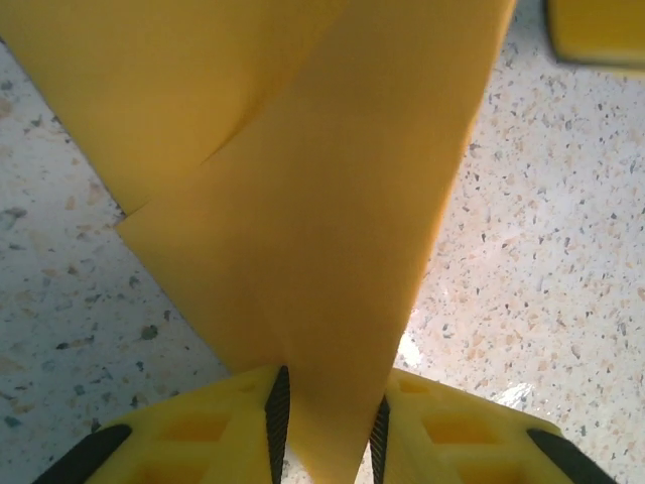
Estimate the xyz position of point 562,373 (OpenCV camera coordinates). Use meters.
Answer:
(0.086, 0.047, 0.139)

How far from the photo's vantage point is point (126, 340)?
0.09 metres

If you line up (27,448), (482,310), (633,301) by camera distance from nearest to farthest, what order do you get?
(27,448)
(482,310)
(633,301)

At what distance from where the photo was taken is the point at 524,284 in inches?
5.14

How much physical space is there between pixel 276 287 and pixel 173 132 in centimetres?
4.5

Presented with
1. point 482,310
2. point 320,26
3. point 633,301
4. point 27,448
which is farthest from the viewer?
point 633,301

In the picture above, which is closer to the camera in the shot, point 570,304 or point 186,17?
point 186,17

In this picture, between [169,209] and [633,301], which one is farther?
[633,301]

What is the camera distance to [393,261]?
105 millimetres

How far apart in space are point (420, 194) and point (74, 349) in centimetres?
9.0

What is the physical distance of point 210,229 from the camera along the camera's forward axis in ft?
0.31

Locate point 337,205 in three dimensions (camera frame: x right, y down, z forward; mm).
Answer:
(4, -9, 102)

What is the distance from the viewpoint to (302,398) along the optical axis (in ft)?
0.34

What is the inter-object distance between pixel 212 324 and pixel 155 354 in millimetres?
14

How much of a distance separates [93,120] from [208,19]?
3.6 cm

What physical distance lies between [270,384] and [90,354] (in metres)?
0.04

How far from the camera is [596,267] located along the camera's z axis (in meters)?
0.14

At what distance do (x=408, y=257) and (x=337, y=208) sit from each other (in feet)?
0.08

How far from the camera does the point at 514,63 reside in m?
0.13

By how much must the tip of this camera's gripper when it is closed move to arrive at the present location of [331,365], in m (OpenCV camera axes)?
(0.001, -0.002, 0.009)

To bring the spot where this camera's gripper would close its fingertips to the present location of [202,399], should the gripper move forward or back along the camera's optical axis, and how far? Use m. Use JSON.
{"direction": "back", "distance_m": 0.021}

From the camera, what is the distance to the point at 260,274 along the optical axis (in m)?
0.10

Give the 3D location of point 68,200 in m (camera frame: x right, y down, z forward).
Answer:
(-0.054, -0.009, 0.083)

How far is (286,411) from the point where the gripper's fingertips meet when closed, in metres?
0.01

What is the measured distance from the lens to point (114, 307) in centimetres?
8.7

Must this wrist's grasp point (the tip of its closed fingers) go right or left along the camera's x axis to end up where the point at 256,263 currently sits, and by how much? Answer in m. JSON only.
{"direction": "left", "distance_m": 0.018}

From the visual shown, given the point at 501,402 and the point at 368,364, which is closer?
the point at 368,364
